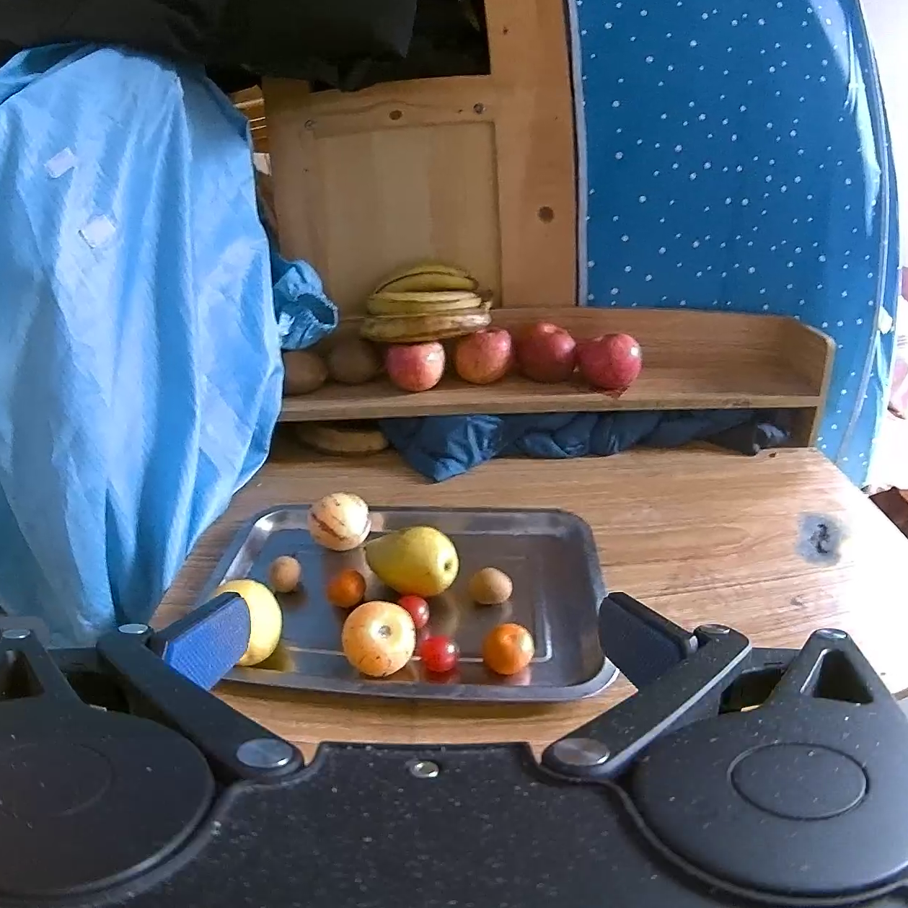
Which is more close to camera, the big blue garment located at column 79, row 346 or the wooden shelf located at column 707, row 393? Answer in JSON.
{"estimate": "big blue garment"}

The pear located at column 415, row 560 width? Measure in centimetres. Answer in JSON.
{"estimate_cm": 6.1}

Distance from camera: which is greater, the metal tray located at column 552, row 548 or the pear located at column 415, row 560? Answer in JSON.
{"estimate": "metal tray"}

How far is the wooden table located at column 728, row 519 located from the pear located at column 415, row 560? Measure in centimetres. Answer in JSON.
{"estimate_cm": 29.8}

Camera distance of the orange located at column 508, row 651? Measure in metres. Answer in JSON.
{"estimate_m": 0.323}

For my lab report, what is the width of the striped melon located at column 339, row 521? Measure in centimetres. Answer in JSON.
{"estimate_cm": 5.1}

